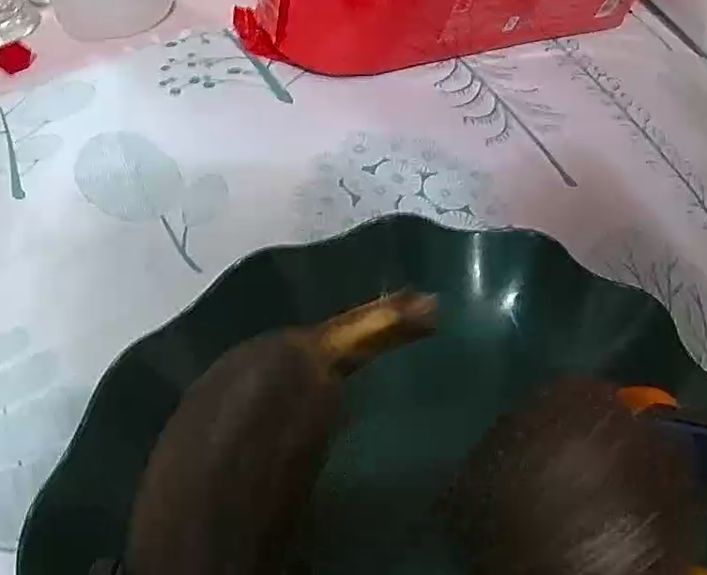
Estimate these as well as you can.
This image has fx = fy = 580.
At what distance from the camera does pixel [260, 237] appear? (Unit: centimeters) Roughly 19.8 centimeters.
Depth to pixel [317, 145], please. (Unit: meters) Roughly 0.226 meters.
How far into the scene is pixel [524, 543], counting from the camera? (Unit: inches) Roughly 3.9 inches.
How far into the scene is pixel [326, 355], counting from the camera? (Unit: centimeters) Roughly 10.3 centimeters.
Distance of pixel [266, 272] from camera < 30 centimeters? Yes.
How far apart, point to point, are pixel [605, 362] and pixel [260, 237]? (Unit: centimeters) Roughly 12.3 centimeters.
